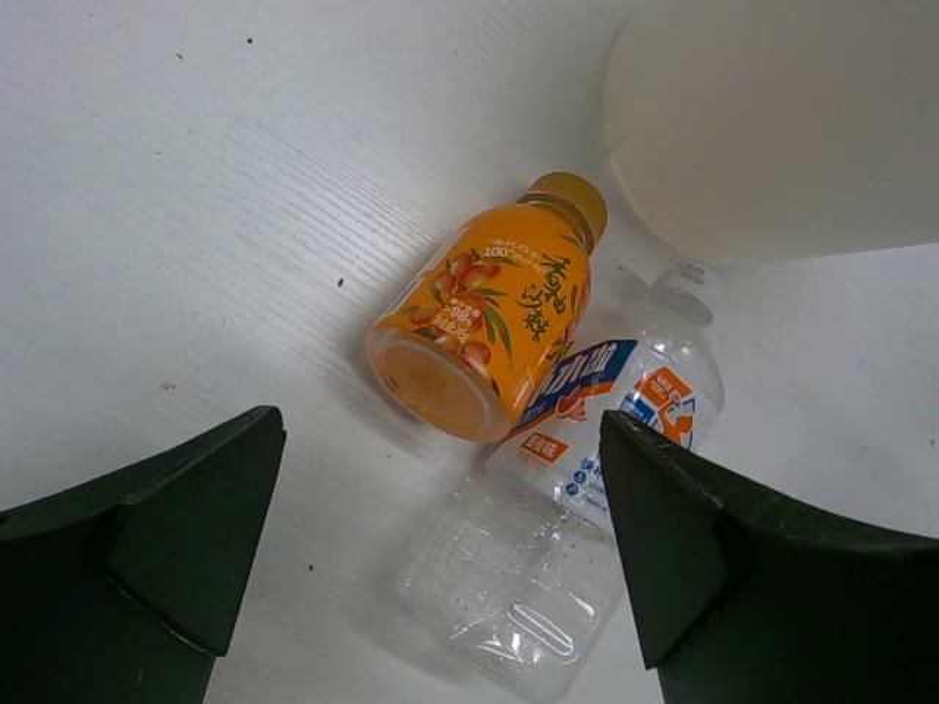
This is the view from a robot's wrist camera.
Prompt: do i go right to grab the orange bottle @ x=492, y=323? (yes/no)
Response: yes

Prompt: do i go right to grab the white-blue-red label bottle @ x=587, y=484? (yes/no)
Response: yes

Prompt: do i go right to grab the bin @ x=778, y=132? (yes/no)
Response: yes

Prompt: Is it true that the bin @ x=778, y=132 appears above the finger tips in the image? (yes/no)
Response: yes

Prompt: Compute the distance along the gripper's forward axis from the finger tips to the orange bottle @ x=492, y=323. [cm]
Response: roughly 5 centimetres

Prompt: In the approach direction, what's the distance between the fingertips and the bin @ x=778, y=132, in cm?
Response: roughly 12 centimetres

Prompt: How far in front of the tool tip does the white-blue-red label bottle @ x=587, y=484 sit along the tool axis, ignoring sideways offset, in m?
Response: roughly 0.02 metres

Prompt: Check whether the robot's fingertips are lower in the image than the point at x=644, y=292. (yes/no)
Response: yes

